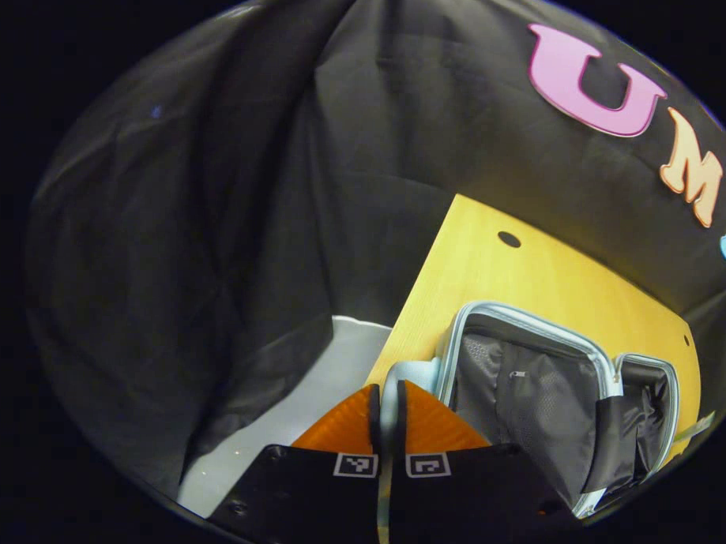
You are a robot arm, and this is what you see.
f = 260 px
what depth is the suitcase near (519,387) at 7 inches
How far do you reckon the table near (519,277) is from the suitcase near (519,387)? 10 inches
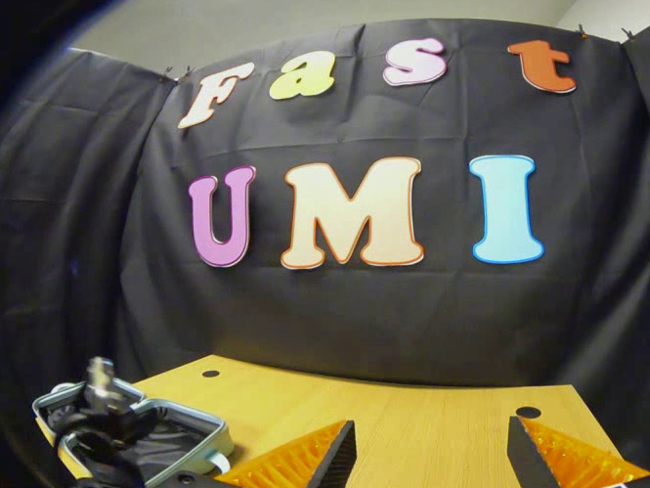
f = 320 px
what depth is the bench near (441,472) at 13 inches
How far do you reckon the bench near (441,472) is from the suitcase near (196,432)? 18 inches
